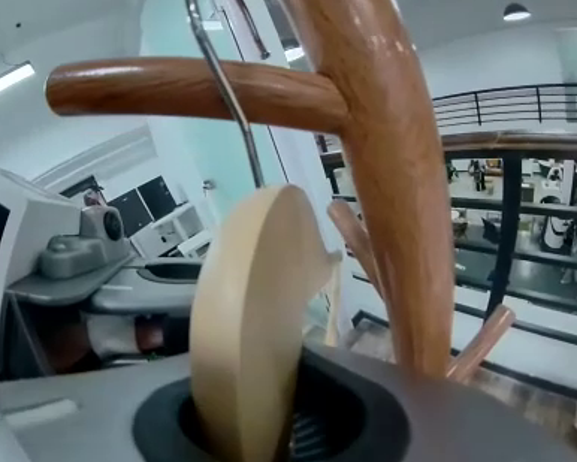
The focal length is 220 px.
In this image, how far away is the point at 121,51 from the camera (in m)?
2.247

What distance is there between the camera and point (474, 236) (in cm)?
502.3

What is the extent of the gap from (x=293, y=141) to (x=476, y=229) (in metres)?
6.727

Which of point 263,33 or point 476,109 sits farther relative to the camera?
point 476,109

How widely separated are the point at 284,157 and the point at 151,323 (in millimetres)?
878

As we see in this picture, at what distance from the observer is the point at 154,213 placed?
2.523 meters

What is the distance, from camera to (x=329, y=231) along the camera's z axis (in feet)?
3.569

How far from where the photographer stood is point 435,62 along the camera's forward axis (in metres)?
4.502

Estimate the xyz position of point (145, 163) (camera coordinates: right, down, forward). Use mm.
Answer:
(-2277, -1071, 3130)

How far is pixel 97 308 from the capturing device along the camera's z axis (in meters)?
0.088

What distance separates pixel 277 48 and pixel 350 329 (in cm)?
155.3

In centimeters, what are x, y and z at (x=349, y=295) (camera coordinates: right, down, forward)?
(35.8, 38.0, 128.6)

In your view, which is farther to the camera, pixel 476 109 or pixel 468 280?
pixel 476 109

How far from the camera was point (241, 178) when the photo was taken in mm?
1234

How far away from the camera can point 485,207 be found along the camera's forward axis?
26.51 inches

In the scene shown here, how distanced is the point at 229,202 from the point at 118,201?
5.297ft

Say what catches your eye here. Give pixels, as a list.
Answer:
- coat rack (375, 130)
